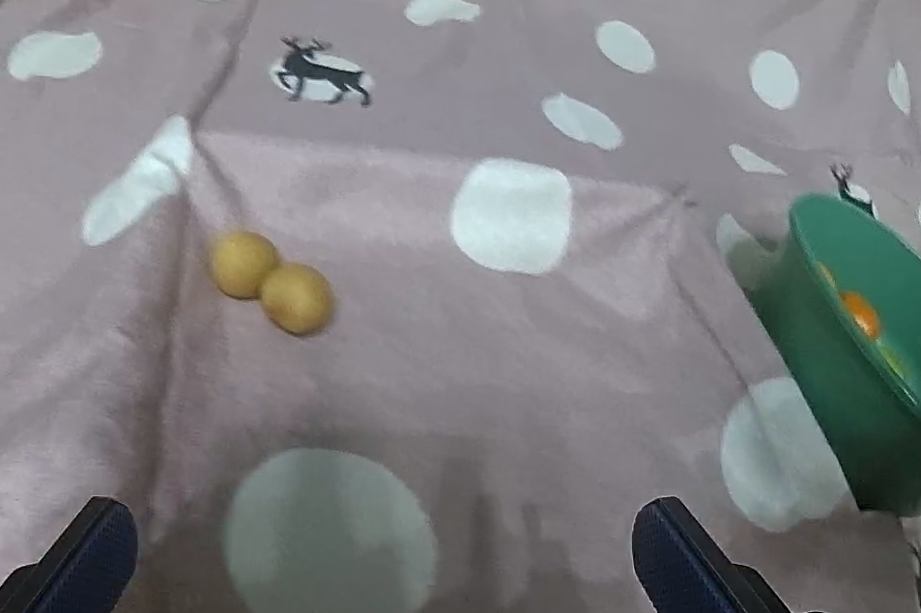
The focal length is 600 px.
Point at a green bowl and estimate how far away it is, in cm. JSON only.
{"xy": [873, 394], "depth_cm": 19.4}
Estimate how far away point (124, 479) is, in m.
0.148
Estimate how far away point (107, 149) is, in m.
0.277
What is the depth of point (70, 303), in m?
0.204
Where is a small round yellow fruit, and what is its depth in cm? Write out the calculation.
Pixel: (244, 259)
Edge pixels: (221, 291), (258, 234)
Span in pixels = √((258 - 221)² + (291 - 234)²) = 68 px
Real span ≈ 2.7 cm
Distance from the camera = focal length · real span / span in pixels = 600 · 2.7 / 68 = 23.8 cm
